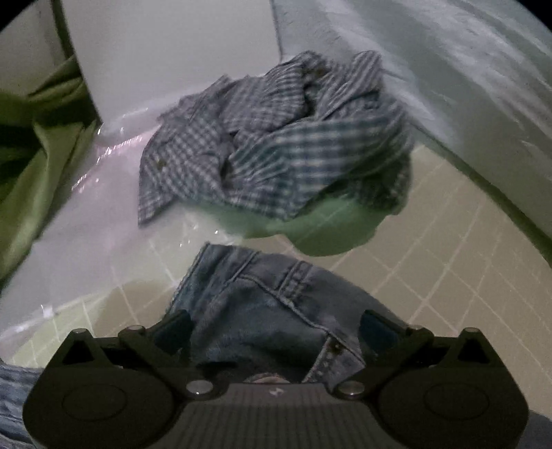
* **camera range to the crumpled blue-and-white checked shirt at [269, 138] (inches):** 7.1
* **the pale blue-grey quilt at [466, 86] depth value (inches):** 7.7
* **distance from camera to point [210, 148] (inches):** 9.9
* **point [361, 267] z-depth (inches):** 8.4
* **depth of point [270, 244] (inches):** 9.0
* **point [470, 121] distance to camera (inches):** 8.7
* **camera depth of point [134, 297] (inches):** 8.0
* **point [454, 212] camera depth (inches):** 9.5
